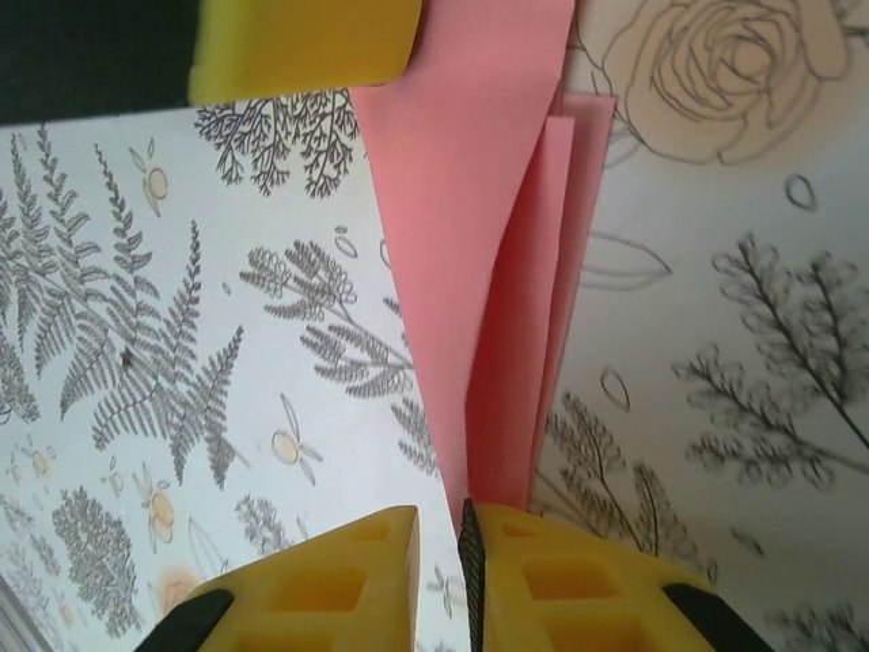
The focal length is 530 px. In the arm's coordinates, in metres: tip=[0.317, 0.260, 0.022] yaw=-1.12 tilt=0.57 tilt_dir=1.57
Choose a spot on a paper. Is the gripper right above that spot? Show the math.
Paper: pixel (451, 132)
Spot straight below the gripper: (468, 504)
Offset right in the picture ≈ -0.002 m
Offset up in the picture ≈ 0.068 m
Picture right, in the arm's axes = (cos(yaw), sin(yaw)) = (cos(-1.12), sin(-1.12)) = (0.436, -0.900)
Picture up, in the arm's axes = (-sin(yaw), cos(yaw)) = (0.900, 0.436)
Move = offset right × picture right + offset up × picture up = -0.002 × (0.436, -0.900) + 0.068 × (0.900, 0.436) = (0.060, 0.031) m
Goal = tip + move = (0.317, 0.260) + (0.060, 0.031) = (0.377, 0.291) m
Length of the move = √(0.060² + 0.031²) = 0.068 m
Lined up (within 0.02 m)? 0.068 ≥ 0.02, so no
